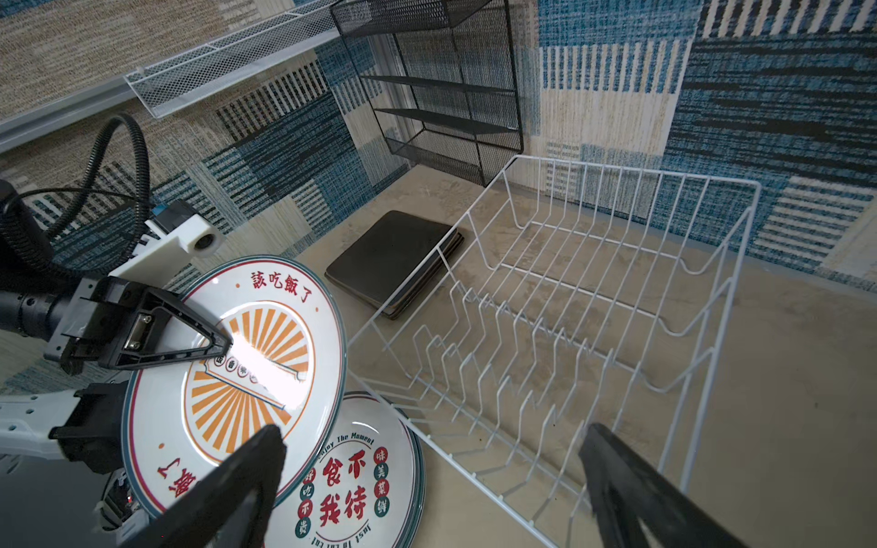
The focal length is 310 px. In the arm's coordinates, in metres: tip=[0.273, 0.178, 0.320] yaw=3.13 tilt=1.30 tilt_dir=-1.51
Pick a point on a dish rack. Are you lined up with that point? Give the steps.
Dish rack: pixel (567, 326)
Spot straight below the gripper: below the image
Error right in the image ≈ 0.132 m
Error up in the image ≈ 0.238 m
Image right, in the arm's axes = (cos(yaw), sin(yaw)) = (cos(3.13), sin(3.13)) = (-1.000, 0.012)
Image up, in the arm's axes = (-sin(yaw), cos(yaw)) = (-0.012, -1.000)
Move = error right × image right + error up × image up = 0.132 × (-1.000, 0.012) + 0.238 × (-0.012, -1.000) = (-0.135, -0.236) m
New position = tip + move = (0.273, 0.178) + (-0.135, -0.236) = (0.138, -0.058) m
Distance to move = √((-0.135)² + (-0.236)²) = 0.272 m
Lined up (within 0.02 m)? 0.272 ≥ 0.02, so no
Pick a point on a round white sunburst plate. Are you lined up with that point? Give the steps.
Round white sunburst plate: pixel (196, 406)
Spot straight below the gripper: below the image
Error right in the image ≈ -0.233 m
Error up in the image ≈ 0.086 m
Image right, in the arm's axes = (cos(yaw), sin(yaw)) = (cos(3.13), sin(3.13)) = (-1.000, 0.012)
Image up, in the arm's axes = (-sin(yaw), cos(yaw)) = (-0.012, -1.000)
Move = error right × image right + error up × image up = -0.233 × (-1.000, 0.012) + 0.086 × (-0.012, -1.000) = (0.232, -0.089) m
New position = tip + move = (0.273, 0.178) + (0.232, -0.089) = (0.505, 0.089) m
Distance to move = √(0.232² + (-0.089)²) = 0.248 m
Lined up (within 0.02 m)? 0.248 ≥ 0.02, so no
